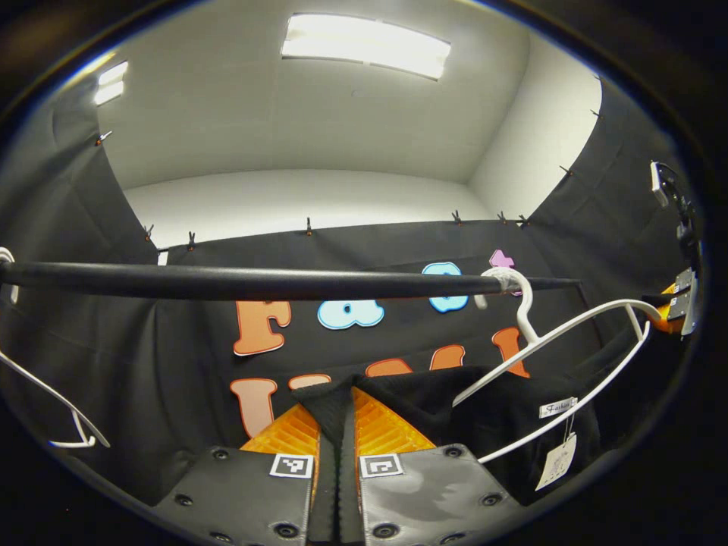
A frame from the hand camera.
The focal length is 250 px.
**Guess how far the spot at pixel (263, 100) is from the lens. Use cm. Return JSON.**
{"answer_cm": 114}

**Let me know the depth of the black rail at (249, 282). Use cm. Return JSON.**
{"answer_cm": 9}

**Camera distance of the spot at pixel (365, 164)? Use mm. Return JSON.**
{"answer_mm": 1925}

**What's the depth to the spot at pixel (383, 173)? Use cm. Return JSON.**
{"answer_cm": 200}

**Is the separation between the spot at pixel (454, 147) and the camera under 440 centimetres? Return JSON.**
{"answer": true}

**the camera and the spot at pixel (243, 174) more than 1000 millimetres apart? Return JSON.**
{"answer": true}

